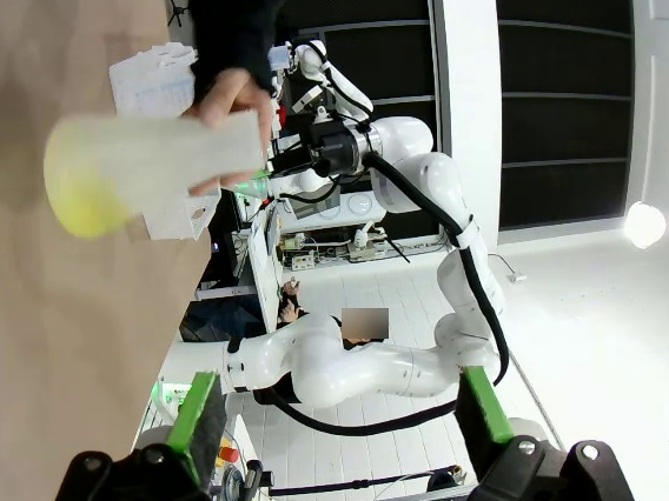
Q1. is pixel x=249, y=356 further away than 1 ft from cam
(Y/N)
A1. Y

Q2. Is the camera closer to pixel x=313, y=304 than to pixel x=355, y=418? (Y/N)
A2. N

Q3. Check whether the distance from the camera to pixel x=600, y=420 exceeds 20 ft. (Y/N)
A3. N

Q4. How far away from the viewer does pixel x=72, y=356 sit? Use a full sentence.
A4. Pixel x=72, y=356 is at a depth of 1.2 ft.

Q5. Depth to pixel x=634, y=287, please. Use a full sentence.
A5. Relative to the camera, pixel x=634, y=287 sits at a depth of 11.7 ft.

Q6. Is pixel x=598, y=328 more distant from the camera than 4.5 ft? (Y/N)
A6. Y

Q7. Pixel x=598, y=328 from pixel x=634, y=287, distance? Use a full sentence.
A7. A string stretched from pixel x=598, y=328 to pixel x=634, y=287 would measure 2.8 ft.

